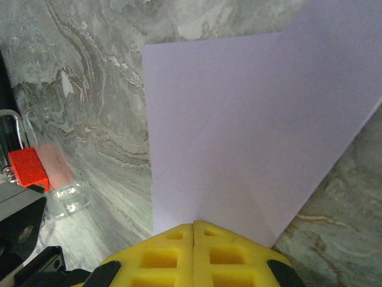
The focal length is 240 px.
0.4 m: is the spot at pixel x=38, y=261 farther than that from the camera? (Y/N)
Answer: N
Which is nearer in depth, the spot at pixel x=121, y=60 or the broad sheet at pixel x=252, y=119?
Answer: the broad sheet at pixel x=252, y=119
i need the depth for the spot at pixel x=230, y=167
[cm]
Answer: 7.4 cm.
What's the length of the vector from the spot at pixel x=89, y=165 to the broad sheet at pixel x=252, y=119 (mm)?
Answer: approx 144 mm
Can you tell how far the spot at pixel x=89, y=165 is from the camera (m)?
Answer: 0.173 m.
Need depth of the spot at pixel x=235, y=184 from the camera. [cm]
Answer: It's about 7.4 cm away.
